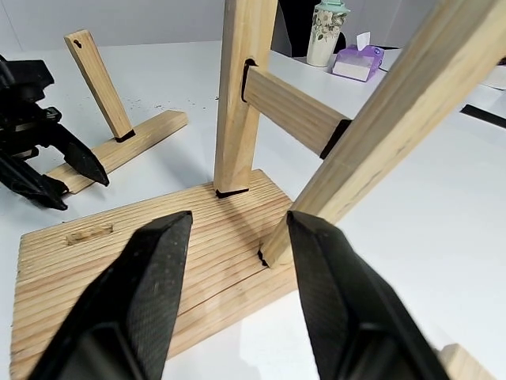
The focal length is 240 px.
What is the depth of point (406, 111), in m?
0.09
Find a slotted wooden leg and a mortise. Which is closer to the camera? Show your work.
Slotted wooden leg: pixel (454, 51), depth ~ 7.5 cm
Mortise: pixel (84, 235), depth ~ 19.6 cm
Comparison: 7.5 < 19.6
Closer: slotted wooden leg
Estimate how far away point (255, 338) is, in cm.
16.9
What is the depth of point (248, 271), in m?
0.17
